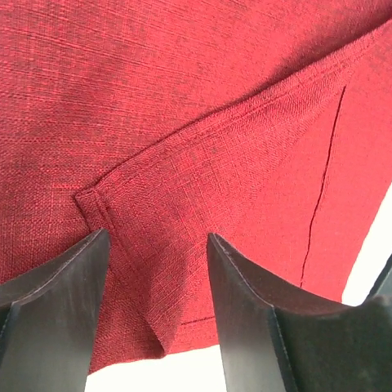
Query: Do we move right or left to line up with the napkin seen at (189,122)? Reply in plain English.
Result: Aligning the TCP with the napkin seen at (189,122) requires a shift to the right.
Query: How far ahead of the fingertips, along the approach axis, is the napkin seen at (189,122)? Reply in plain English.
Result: The gripper's remaining advance to be level with the napkin seen at (189,122) is 4.6 cm.
